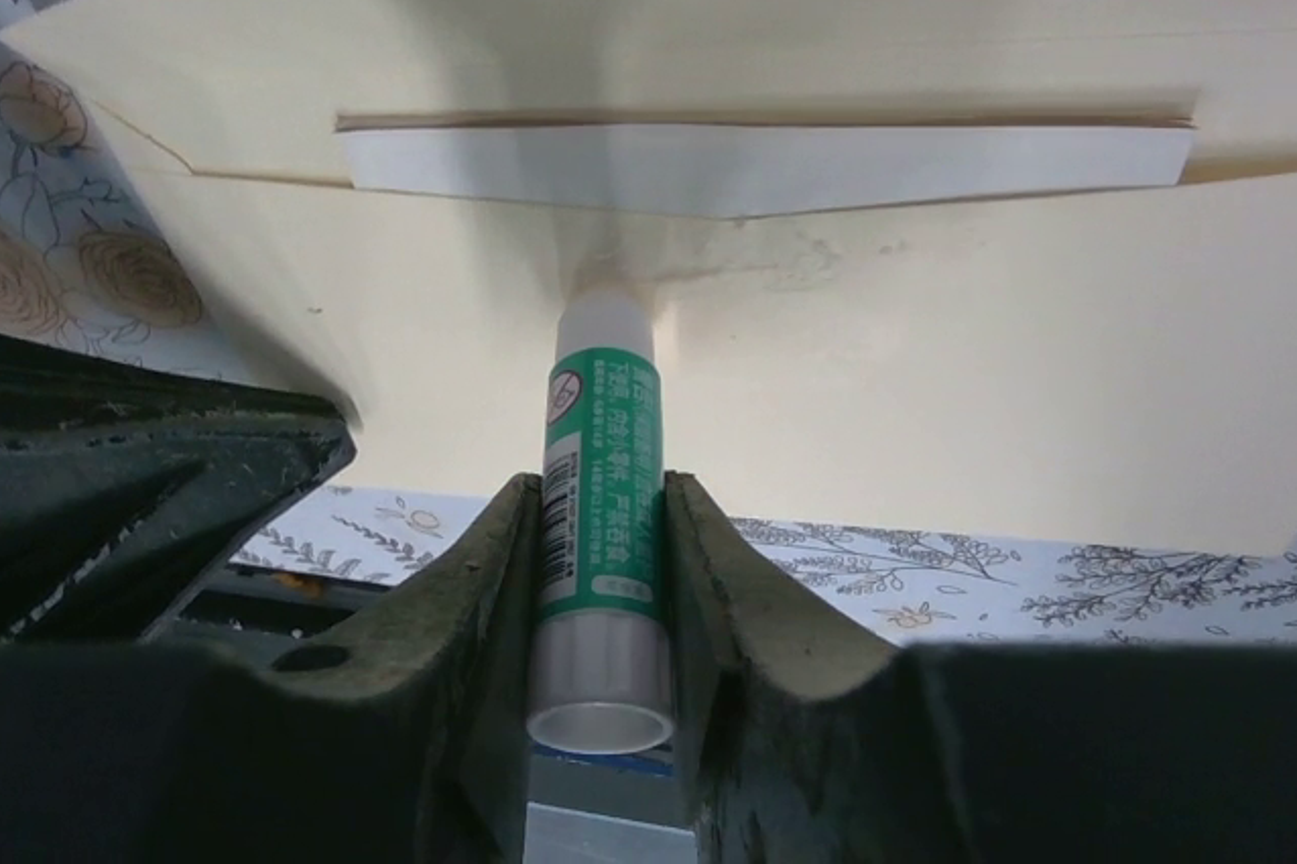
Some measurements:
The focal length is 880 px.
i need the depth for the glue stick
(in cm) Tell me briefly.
About 11.3 cm.
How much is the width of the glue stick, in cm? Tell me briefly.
Probably around 1.7 cm.
